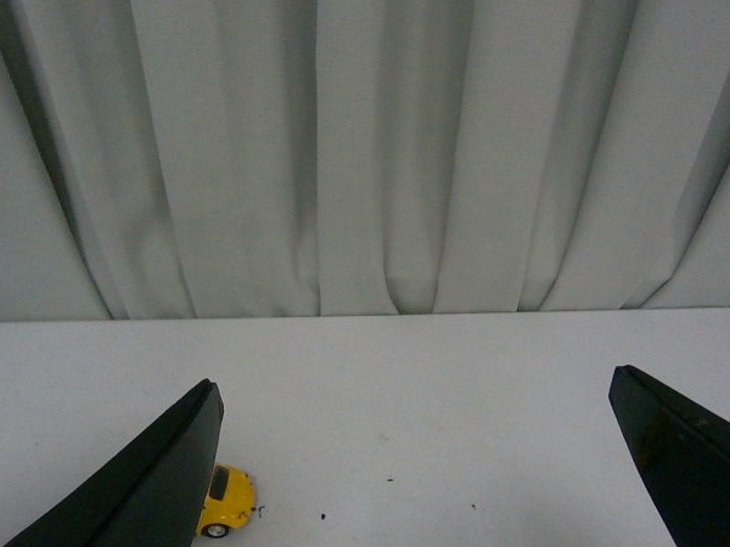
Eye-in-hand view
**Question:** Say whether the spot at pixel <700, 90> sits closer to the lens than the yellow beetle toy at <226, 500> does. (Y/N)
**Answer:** N.

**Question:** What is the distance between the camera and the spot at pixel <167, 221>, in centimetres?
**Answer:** It's 47.7 centimetres away.

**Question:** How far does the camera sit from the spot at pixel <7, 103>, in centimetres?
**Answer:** Somewhere near 40.3 centimetres.

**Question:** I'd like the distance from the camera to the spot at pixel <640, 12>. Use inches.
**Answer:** Maybe 14.4 inches.

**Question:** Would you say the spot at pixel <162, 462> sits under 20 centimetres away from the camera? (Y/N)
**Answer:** Y.

